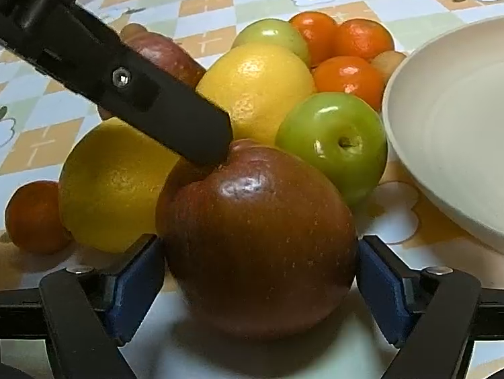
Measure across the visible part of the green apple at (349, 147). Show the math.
Physical span ≈ 4.3 cm
Edge pixels: (297, 104), (382, 175)
Span in pixels = √((382 − 297)² + (175 − 104)²) = 111 px
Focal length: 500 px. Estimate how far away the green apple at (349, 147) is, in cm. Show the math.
Distance = focal length × physical span ÷ span in pixels = 500 × 4.3 ÷ 111 = 19.4 cm
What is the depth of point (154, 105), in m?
0.126
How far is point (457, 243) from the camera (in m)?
0.176
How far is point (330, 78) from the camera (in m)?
0.246
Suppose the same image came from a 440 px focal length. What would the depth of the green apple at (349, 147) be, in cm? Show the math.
Distance = focal length × physical span ÷ span in pixels = 440 × 4.3 ÷ 111 = 17.0 cm
